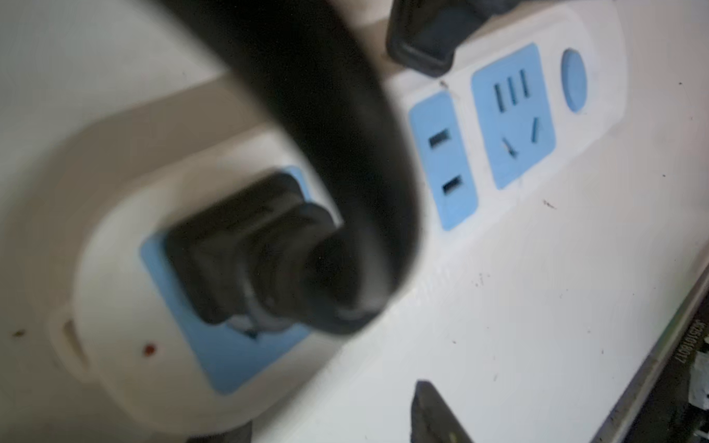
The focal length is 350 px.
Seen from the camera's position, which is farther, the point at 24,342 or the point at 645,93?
the point at 645,93

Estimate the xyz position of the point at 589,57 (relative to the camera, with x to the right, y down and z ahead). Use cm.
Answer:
(8.5, -5.7, 13.1)

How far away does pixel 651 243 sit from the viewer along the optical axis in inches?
9.50

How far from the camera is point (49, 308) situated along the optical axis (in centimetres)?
7.3

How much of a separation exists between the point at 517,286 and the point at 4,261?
17.8 cm

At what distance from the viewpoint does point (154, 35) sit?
0.250ft

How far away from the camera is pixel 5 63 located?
6.3 cm

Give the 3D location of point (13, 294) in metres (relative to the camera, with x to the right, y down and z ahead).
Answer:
(-0.072, 0.014, 0.070)

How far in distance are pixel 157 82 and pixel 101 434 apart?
80 millimetres

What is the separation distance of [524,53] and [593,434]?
21.9cm

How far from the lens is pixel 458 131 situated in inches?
3.87

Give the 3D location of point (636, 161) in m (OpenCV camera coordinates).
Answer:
(0.166, -0.034, 0.217)

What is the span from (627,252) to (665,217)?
0.054m

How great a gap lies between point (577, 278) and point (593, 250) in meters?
0.019

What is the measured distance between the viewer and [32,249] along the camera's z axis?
0.070 m

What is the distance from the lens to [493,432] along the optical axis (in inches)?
6.66

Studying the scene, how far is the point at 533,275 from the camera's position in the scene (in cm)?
17.3

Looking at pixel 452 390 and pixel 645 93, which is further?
pixel 645 93

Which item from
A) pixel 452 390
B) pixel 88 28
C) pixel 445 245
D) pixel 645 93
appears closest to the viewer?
pixel 88 28

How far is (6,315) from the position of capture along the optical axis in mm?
70

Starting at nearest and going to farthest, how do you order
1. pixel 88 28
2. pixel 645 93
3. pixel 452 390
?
1. pixel 88 28
2. pixel 452 390
3. pixel 645 93

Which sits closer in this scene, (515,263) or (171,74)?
(171,74)
